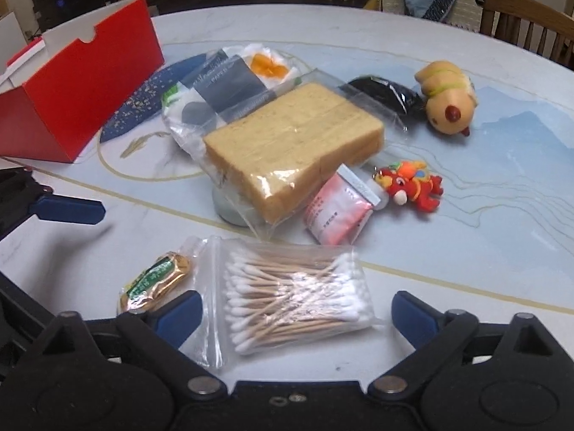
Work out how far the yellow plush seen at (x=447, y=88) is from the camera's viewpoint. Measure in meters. I'd say 0.217 m.
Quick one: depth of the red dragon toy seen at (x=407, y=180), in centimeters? Depth: 19.2 cm.
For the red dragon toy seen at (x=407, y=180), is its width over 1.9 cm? yes
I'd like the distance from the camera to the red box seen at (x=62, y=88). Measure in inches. 8.9 in, roughly.
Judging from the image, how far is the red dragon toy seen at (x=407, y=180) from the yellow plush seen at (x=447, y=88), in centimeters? It comes to 9.8 cm.
